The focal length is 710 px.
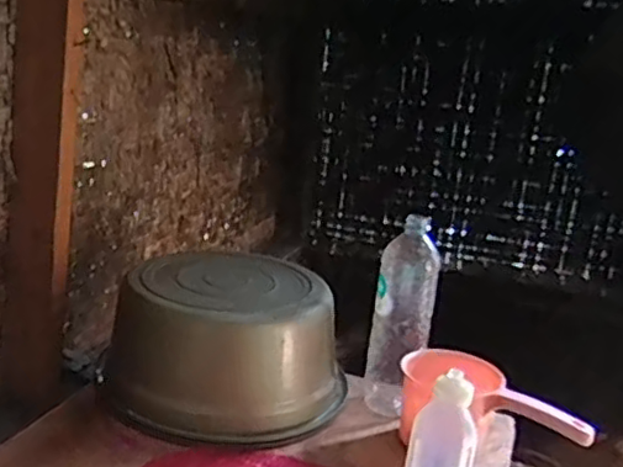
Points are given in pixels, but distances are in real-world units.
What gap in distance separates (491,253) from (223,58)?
43.55 inches

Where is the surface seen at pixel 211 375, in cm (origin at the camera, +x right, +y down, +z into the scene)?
(-14.5, 20.6, 101.6)

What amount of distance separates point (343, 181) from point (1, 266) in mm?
1477

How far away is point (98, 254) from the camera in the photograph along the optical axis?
137.3cm

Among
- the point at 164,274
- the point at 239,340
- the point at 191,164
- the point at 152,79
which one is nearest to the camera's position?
the point at 239,340

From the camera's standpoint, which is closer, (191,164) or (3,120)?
(3,120)

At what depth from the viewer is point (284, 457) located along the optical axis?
0.999 m

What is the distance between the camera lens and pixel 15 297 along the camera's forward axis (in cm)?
114.9

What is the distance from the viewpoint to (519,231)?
2.328 metres

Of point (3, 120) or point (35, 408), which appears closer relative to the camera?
point (3, 120)

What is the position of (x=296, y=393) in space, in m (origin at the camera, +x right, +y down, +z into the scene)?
(-0.023, 0.247, 1.094)

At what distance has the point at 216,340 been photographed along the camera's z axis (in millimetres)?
1005

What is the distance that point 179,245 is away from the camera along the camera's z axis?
5.668 feet

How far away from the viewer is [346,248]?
2465mm

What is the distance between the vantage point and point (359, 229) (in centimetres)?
244.9

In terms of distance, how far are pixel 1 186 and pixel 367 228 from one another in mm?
1534

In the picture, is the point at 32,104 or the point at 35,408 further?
the point at 35,408

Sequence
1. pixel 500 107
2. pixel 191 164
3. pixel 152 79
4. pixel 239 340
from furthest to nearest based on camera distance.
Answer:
1. pixel 500 107
2. pixel 191 164
3. pixel 152 79
4. pixel 239 340

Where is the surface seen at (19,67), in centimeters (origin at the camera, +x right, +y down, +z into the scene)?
(-43.6, -25.1, 102.7)

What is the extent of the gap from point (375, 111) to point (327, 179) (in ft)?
0.893

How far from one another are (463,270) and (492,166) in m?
0.338

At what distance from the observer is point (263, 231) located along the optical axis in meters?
2.287

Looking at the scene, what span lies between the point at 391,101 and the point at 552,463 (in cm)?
121.1
